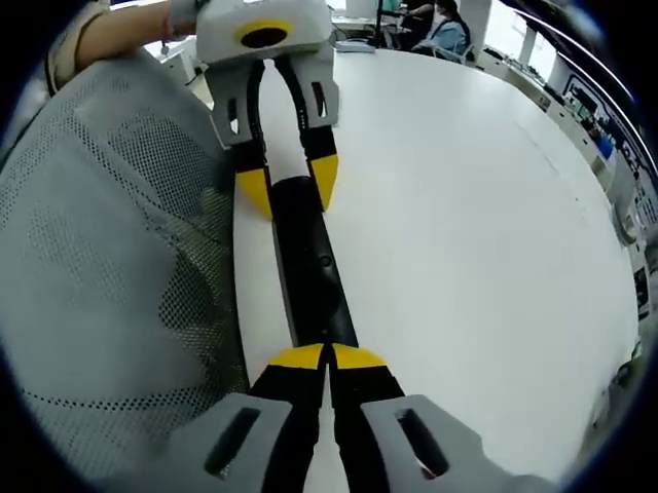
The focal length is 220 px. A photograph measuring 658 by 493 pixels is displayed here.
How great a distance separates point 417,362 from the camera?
0.13 metres

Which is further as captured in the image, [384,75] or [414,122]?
[384,75]

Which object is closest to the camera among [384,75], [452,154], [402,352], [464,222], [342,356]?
[342,356]

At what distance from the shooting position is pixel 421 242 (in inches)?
6.59

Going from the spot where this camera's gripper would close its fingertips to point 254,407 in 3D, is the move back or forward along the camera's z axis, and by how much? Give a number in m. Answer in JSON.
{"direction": "back", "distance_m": 0.078}

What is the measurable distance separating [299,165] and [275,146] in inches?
1.94

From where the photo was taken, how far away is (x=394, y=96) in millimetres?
286

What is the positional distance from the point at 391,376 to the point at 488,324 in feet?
0.41

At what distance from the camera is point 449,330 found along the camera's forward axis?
0.14 metres

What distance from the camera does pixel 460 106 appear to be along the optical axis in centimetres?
28.6

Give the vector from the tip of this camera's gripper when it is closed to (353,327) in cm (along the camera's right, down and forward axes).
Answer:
(0.6, -0.1, 1.0)

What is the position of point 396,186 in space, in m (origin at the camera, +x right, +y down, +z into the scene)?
(0.066, -0.058, 0.194)

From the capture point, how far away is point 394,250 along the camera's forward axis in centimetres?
16.6

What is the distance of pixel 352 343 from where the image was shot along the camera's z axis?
131 mm

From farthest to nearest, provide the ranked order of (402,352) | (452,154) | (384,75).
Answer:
(384,75), (452,154), (402,352)

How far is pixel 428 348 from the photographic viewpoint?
0.429 ft

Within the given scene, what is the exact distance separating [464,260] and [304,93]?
18.3cm

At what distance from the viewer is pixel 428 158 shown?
8.35 inches

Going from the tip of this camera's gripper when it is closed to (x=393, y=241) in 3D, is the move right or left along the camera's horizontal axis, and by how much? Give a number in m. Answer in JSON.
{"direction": "right", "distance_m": 0.042}

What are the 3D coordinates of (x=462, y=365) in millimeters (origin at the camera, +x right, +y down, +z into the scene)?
(102, 90, 122)

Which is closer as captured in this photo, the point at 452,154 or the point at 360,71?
the point at 452,154

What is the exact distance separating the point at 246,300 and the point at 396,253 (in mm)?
121

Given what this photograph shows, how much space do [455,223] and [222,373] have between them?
238 mm

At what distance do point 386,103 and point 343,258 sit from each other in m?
0.27

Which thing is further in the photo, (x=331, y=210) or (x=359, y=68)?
(x=359, y=68)

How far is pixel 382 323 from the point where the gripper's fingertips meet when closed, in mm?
31

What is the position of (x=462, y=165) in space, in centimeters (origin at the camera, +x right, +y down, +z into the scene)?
(16.1, -9.6, 20.9)
